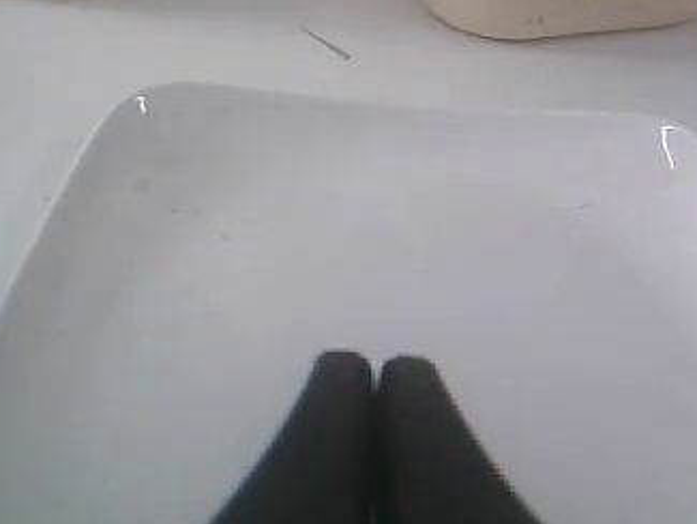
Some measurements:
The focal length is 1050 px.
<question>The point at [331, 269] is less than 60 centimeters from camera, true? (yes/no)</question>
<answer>Yes</answer>
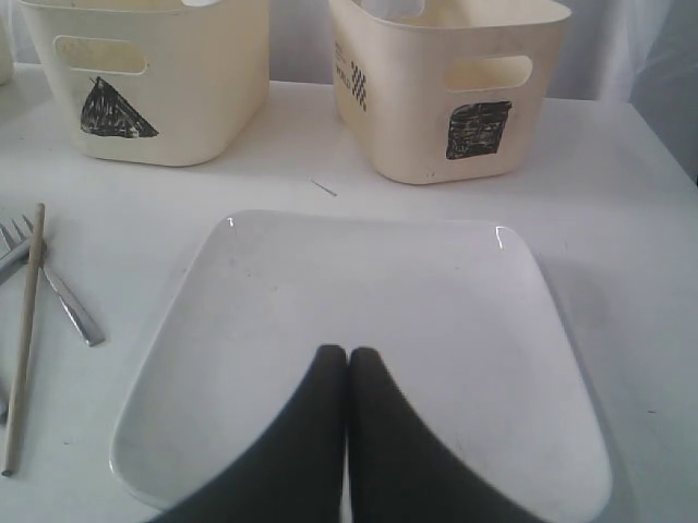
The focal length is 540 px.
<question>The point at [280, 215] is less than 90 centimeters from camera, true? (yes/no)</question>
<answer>Yes</answer>
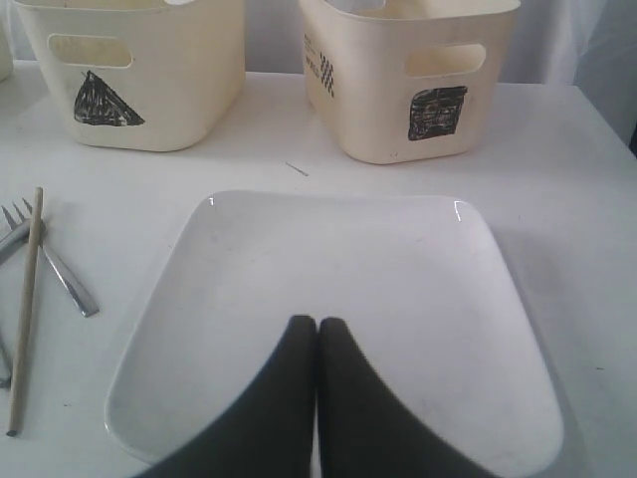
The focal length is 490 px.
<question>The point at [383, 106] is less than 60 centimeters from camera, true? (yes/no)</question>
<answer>Yes</answer>
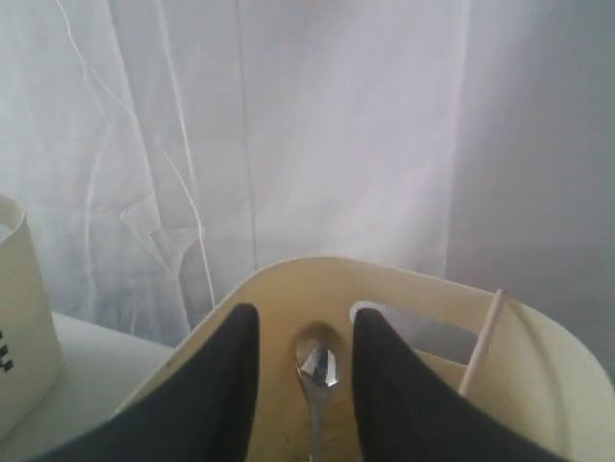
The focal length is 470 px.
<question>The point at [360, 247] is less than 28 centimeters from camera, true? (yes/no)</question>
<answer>No</answer>
